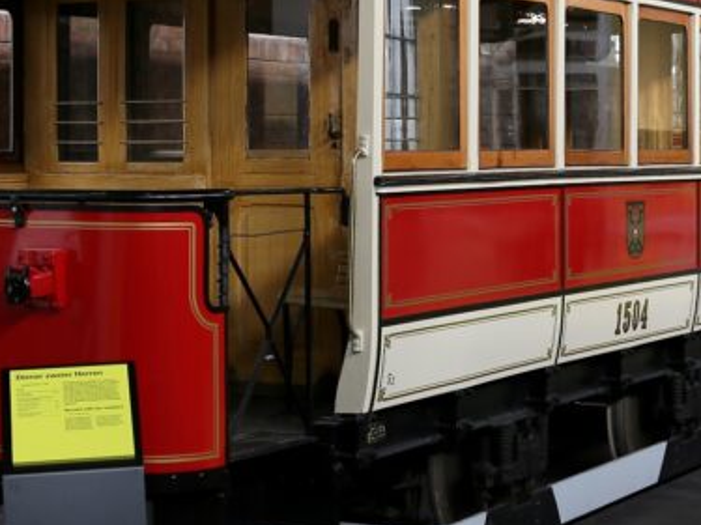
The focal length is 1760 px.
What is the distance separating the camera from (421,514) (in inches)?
285

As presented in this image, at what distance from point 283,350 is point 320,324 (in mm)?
179

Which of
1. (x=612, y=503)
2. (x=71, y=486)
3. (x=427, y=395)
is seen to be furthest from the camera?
(x=612, y=503)

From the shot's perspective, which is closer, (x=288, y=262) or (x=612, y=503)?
(x=288, y=262)

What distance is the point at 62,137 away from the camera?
7.29 m

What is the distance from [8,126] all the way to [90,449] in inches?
106

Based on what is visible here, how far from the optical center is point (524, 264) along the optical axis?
289 inches

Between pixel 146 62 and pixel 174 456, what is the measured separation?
218 centimetres

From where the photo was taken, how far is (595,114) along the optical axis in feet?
26.1

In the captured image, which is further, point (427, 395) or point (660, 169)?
point (660, 169)

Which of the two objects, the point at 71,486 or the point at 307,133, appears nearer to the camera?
the point at 71,486

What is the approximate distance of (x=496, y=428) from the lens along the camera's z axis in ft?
24.3

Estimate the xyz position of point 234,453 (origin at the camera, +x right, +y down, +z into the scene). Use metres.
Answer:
(-0.39, 0.64, 6.01)

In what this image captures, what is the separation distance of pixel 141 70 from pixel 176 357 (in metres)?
2.02

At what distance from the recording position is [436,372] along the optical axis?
6.74m

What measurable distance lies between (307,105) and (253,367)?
1082 millimetres

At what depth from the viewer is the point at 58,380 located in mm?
5106

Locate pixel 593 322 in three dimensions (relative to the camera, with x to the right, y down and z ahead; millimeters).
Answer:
(1105, 271, 7978)

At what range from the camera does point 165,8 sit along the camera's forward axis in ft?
23.3

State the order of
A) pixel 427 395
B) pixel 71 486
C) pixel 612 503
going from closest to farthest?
pixel 71 486, pixel 427 395, pixel 612 503

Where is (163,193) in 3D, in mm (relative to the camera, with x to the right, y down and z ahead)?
(-571, -212, 5395)

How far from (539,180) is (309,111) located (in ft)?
3.81

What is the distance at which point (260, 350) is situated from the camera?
275 inches
